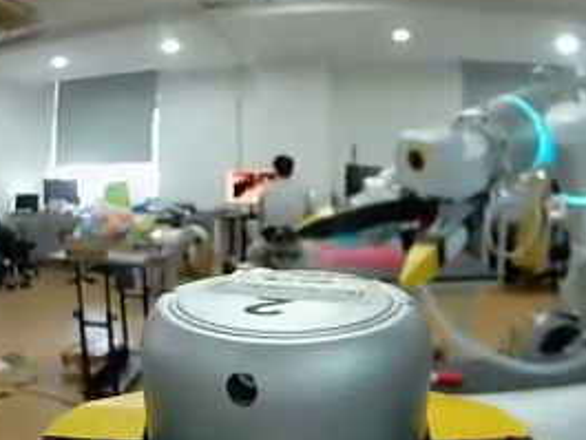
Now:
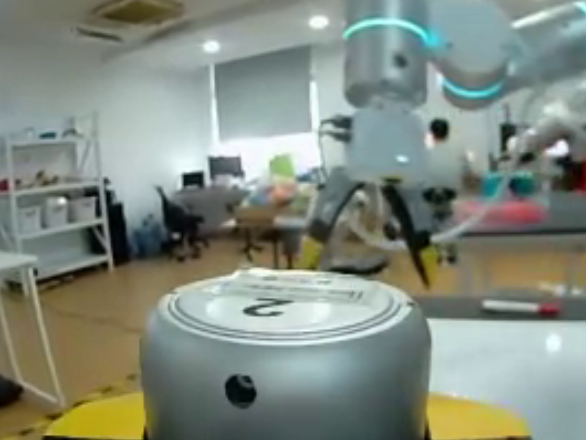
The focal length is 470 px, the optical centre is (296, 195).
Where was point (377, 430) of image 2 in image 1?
on the gripper
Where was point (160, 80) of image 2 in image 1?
[3, 92]
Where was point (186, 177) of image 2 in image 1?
[20, 200]
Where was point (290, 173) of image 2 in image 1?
[126, 203]
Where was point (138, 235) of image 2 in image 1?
out of view
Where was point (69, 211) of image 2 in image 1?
out of view
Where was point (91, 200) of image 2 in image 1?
out of view
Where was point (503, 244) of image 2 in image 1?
hidden
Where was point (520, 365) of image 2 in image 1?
out of view
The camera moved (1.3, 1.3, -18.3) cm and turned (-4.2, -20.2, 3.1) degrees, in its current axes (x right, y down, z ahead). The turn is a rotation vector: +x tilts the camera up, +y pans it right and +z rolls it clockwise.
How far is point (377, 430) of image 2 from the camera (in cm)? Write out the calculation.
Same point in image 1: it moves with the camera, so can't triangulate
Estimated depth ~ 6.8 cm
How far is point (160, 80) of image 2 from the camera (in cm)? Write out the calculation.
Same point in image 1: (3, 92)
Lens distortion: too large to triangulate
Estimated depth ~ 590.8 cm
